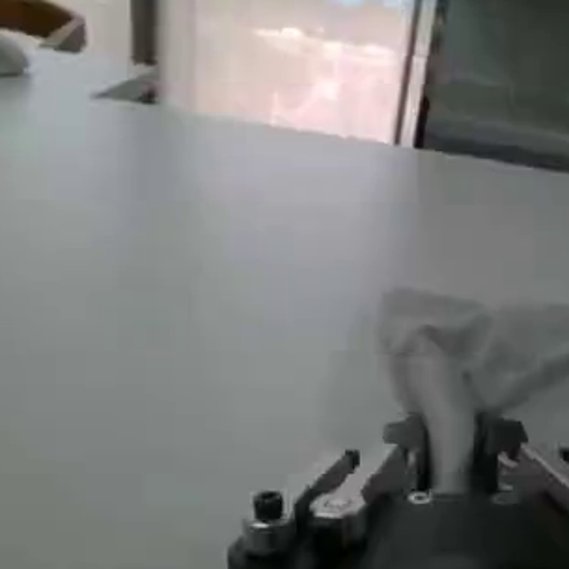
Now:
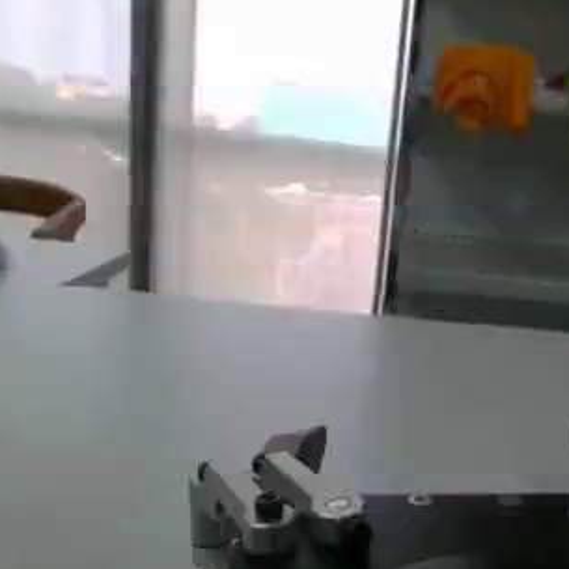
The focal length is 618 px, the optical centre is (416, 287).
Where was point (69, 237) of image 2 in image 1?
[73, 59]
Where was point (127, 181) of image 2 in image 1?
[129, 1]
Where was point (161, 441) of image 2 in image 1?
[238, 252]
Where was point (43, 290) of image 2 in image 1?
[74, 99]
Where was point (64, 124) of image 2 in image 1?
out of view
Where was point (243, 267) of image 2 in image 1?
[254, 106]
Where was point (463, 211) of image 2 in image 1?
[492, 58]
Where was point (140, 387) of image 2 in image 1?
[203, 200]
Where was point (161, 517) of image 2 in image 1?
[258, 321]
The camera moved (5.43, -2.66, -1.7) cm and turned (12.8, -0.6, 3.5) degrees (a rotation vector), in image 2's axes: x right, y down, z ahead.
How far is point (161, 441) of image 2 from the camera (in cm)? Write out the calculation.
In image 1: (238, 252)
Lens distortion: small
With the camera's turn undone = (238, 252) rotated by (-12.8, 0.6, -3.5) degrees = (245, 402)
Shift in x = 245 - 161 = 84 px
Pixels from centre = 245 - 416 = -171 px
Depth = (focal length × move right - pixels from centre × move ahead) / shift = (618 × 5.43 - (-171) × (-1.7)) / 84 = (3355.74 - 290.7) / 84 = 3065.04 / 84 = 36.5 cm
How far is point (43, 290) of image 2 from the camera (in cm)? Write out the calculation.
In image 1: (74, 99)
Lens distortion: small
With the camera's turn undone = (74, 99) rotated by (-12.8, 0.6, -3.5) degrees = (89, 263)
Shift in x = 89 - 43 = 46 px
Pixels from centre = 89 - 416 = -327 px
Depth = (focal length × move right - pixels from centre × move ahead) / shift = (618 × 5.43 - (-327) × (-1.7)) / 46 = (3355.74 - 555.9) / 46 = 2799.84 / 46 = 60.9 cm
